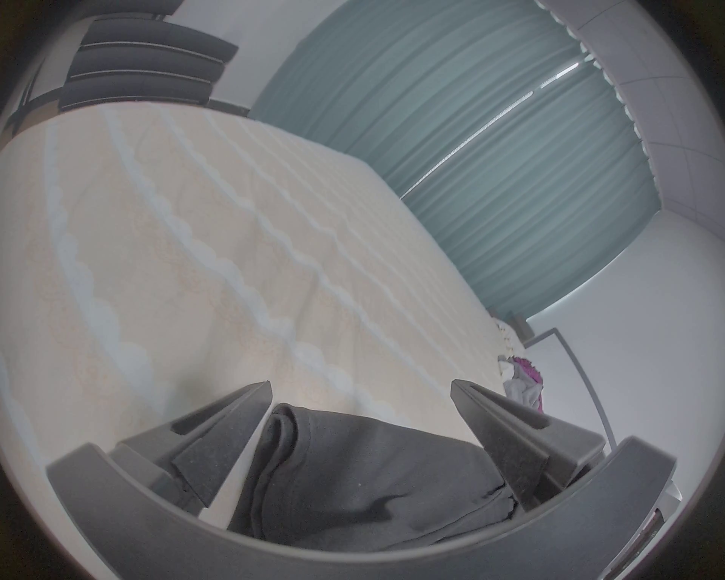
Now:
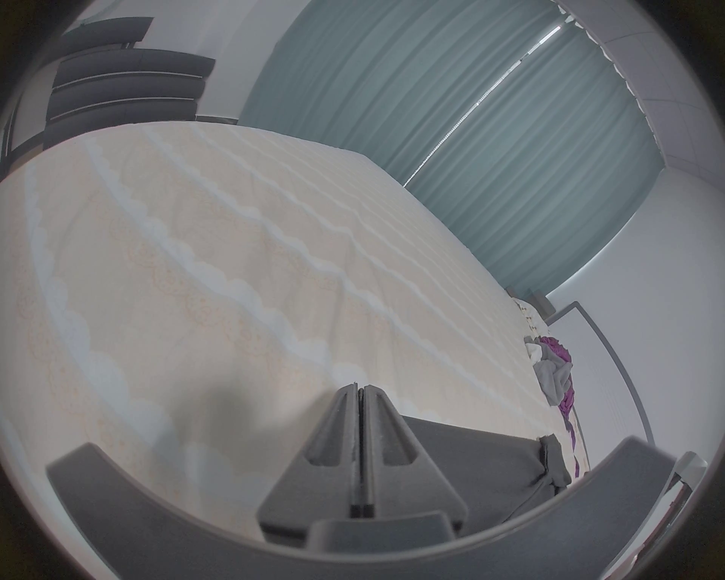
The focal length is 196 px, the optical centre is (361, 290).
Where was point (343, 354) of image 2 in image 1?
[307, 335]
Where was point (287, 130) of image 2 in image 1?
[296, 127]
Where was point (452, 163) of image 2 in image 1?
[450, 182]
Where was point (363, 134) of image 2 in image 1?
[368, 142]
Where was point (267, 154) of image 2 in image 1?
[270, 151]
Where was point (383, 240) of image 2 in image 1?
[366, 245]
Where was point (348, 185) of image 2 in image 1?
[343, 190]
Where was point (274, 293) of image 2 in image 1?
[255, 274]
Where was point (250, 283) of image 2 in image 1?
[236, 263]
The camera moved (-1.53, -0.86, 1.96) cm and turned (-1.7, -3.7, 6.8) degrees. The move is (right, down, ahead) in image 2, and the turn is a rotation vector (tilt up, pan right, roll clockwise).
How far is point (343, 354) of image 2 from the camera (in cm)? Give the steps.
In image 1: (307, 335)
Lens distortion: small
Corrected for the turn = (307, 335) rotated by (1.7, 3.7, -6.8) degrees = (326, 334)
Parallax in y = 334 - 354 = -20 px
Pixels from centre = 334 - 290 = 44 px
Depth = (focal length · move down - pixels from centre · move ahead) / parallax = (196 · (-0.86) - 44 · 1.96) / (-20) = (-168.56 - 86.24) / (-20) = -254.8 / (-20) = 12.7 cm
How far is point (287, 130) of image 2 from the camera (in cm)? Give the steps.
In image 1: (296, 127)
Lens distortion: too large to triangulate
Depth by eye ≈ 131.3 cm
